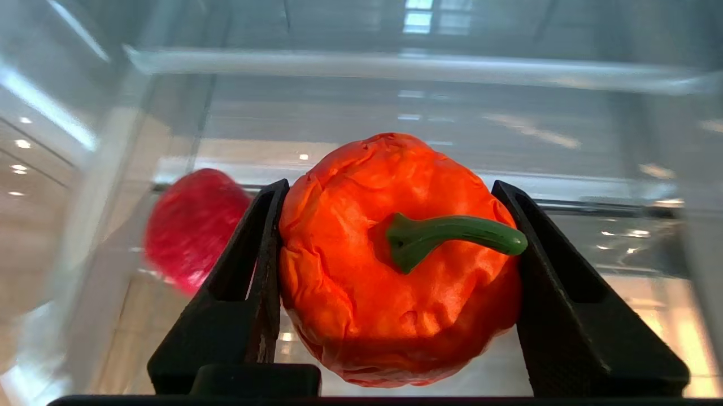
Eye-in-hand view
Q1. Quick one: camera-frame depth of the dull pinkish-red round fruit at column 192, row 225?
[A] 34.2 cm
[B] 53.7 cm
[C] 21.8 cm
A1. [C]

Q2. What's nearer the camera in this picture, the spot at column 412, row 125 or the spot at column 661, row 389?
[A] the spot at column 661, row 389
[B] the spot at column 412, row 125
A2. [A]

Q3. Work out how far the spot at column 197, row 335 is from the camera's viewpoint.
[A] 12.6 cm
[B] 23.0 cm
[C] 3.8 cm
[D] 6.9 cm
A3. [D]

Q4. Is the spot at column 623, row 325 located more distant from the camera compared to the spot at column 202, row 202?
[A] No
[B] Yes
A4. [A]

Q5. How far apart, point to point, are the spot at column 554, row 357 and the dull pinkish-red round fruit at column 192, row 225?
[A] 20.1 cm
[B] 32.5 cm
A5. [A]

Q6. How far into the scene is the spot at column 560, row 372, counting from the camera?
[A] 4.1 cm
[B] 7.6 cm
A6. [B]

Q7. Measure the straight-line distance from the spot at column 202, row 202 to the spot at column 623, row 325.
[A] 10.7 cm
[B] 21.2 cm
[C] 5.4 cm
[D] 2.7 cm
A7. [B]

